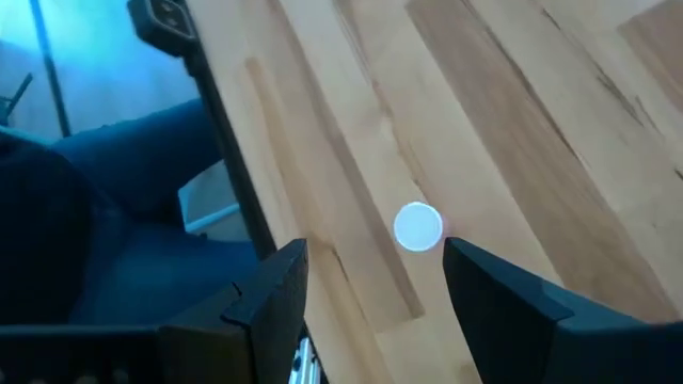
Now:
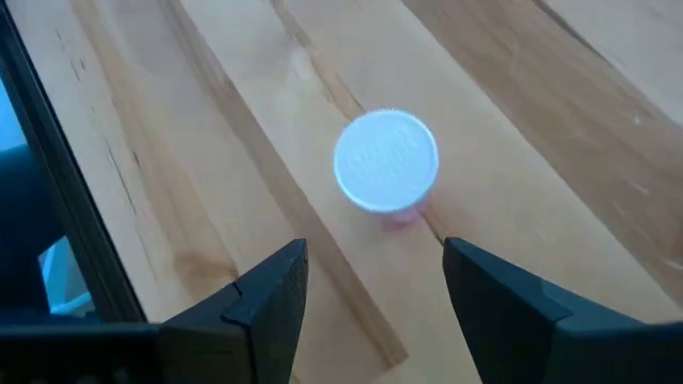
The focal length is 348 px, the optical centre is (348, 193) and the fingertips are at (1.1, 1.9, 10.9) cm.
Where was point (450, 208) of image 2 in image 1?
[462, 233]
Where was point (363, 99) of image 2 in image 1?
[422, 161]
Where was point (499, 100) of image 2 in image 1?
[505, 176]
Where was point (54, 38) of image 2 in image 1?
[234, 85]
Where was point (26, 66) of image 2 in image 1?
[217, 103]
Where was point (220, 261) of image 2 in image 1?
[327, 242]
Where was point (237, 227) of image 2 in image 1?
[338, 224]
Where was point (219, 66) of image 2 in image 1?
[336, 124]
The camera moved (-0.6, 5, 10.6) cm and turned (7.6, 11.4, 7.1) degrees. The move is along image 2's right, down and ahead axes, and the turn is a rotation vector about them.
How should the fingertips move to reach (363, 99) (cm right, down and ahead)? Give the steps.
Same point in image 1: (422, 161)
Lens distortion: small
With the camera's turn undone = (422, 161) rotated by (-7.6, -11.4, -7.1) degrees = (350, 203)
Disparity in y = 203 - 99 = 104 px
Pixels from centre = 203 - 193 = 10 px
Depth = (focal length * move down - pixels from centre * move ahead) / disparity = (348 * 5 - 10 * 10.6) / 104 = (1740 - 106) / 104 = 1634 / 104 = 15.7 cm
Right of the camera = (x - centre x) * depth / focal length = (363 - 348) * 15.7 / 348 = 0.7 cm
Down from the camera = (y - centre y) * depth / focal length = (99 - 193) * 15.7 / 348 = -4.2 cm
From the fingertips = (right, down, depth) - fingertips = (0.7, -4.2, 15.7) - (1.1, 1.9, 10.9) = (-0.4, -6.1, 4.8) cm
Between the fingers? no
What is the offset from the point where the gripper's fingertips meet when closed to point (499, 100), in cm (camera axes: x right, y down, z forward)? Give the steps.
Same point in image 1: (505, 176)
Lens distortion: small
With the camera's turn undone = (505, 176) rotated by (-7.6, -11.4, -7.1) degrees = (427, 208)
Disparity in y = 208 - 100 = 108 px
Pixels from centre = 208 - 193 = 15 px
Depth = (focal length * move down - pixels from centre * move ahead) / disparity = (348 * 5 - 15 * 10.6) / 108 = (1740 - 159) / 108 = 1581 / 108 = 14.6 cm
Right of the camera = (x - centre x) * depth / focal length = (499 - 348) * 14.6 / 348 = 6.3 cm
Down from the camera = (y - centre y) * depth / focal length = (100 - 193) * 14.6 / 348 = -3.9 cm
From the fingertips = (right, down, depth) - fingertips = (6.3, -3.9, 14.6) - (1.1, 1.9, 10.9) = (5.2, -5.8, 3.7) cm
Between the fingers? no
